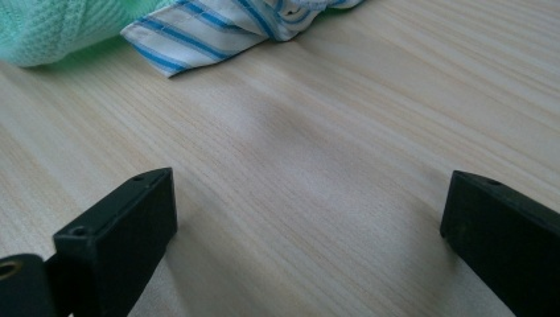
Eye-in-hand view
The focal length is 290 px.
Of the two, the striped cloth at pixel (198, 27) and point (336, 41), the farther is point (336, 41).
Of the two, point (443, 138) and point (164, 275), the farther is point (443, 138).
Of the two, point (86, 155) and point (230, 64), the farther is point (230, 64).
